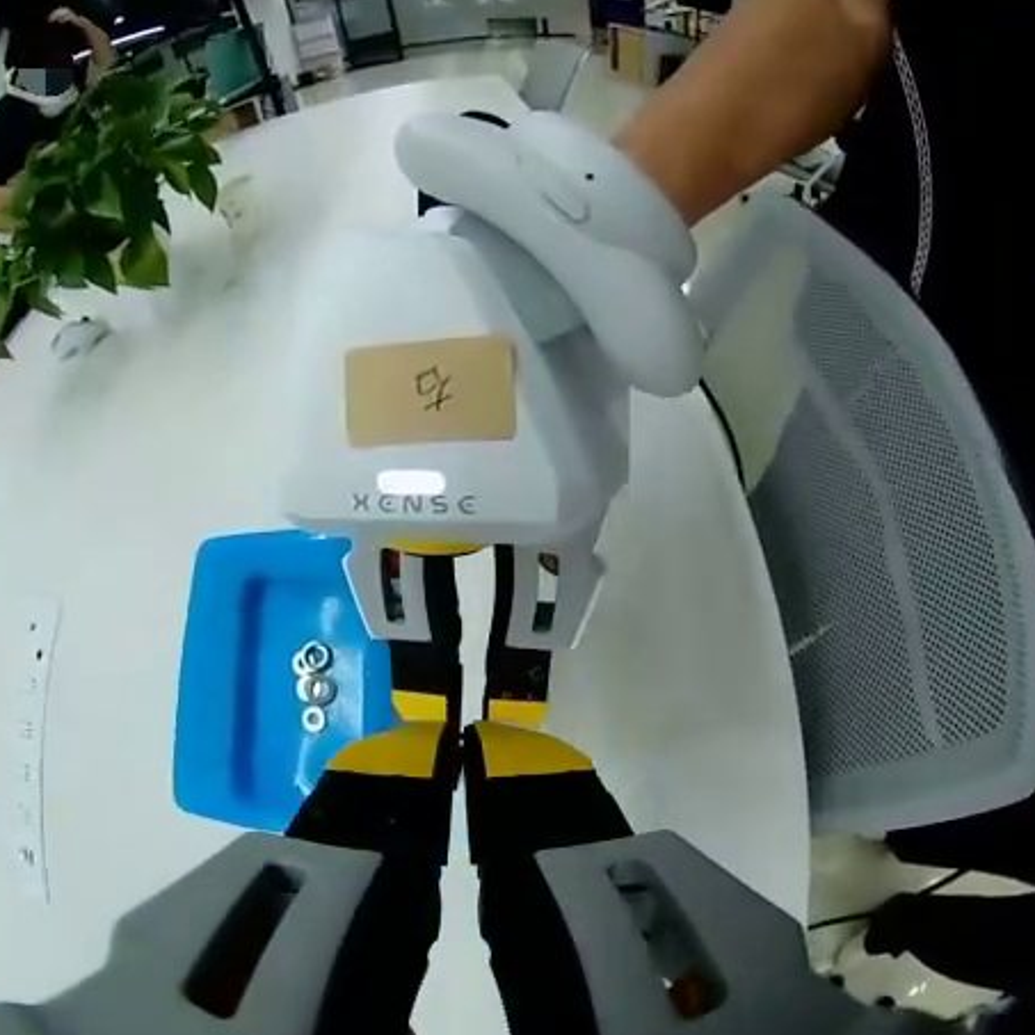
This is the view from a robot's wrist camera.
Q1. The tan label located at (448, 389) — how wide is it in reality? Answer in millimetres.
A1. Probably around 15 mm.

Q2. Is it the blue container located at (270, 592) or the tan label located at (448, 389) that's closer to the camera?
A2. The tan label, I think.

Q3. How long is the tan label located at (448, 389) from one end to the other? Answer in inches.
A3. That's around 1.0 in.

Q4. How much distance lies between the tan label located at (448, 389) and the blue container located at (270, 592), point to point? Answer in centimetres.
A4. I'd say 27.8 cm.

